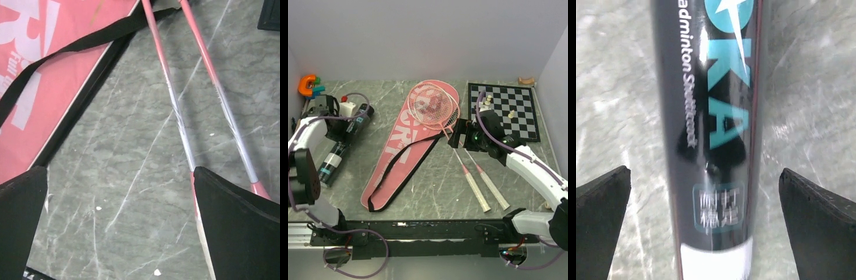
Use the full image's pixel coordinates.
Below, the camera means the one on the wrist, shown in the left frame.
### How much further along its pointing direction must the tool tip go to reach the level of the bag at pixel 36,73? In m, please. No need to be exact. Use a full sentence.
In the pointing direction, the distance still to close between the jaws and the bag at pixel 36,73 is 0.20 meters.

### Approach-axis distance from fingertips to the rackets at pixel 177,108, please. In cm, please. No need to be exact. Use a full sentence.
The forward offset of the rackets at pixel 177,108 from the gripper's fingertips along the gripper's axis is 10 centimeters.

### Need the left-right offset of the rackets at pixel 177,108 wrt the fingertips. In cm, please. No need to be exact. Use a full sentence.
To line the gripper up with the rackets at pixel 177,108, it needs to move 5 centimeters to the right.

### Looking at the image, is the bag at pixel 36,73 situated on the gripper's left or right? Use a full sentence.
With respect to the fingers, the bag at pixel 36,73 is located on the left.

